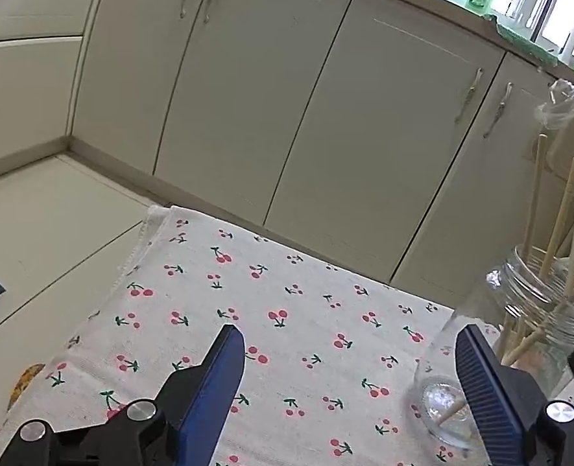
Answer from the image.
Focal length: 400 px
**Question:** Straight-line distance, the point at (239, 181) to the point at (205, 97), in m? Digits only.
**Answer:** 0.246

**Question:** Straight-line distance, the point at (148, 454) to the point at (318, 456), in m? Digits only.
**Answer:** 0.139

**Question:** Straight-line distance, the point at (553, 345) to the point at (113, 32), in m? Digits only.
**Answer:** 1.244

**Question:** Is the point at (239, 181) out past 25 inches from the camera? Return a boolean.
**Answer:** true

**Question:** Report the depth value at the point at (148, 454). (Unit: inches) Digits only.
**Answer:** 2.7

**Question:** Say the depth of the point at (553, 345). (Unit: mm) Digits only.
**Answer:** 162

